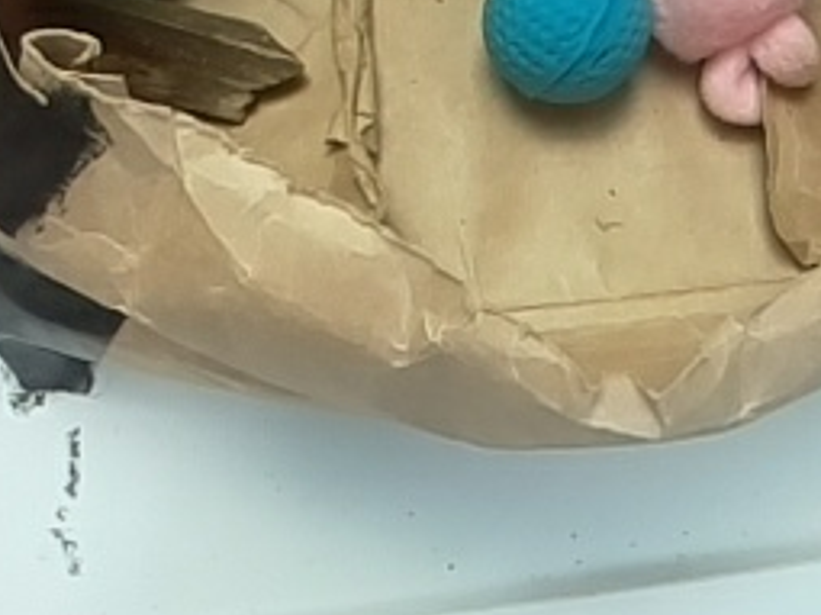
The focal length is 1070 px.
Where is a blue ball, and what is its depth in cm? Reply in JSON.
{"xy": [565, 11], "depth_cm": 24.3}
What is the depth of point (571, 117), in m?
0.28
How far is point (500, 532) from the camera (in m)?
0.27
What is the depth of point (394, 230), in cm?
27.0
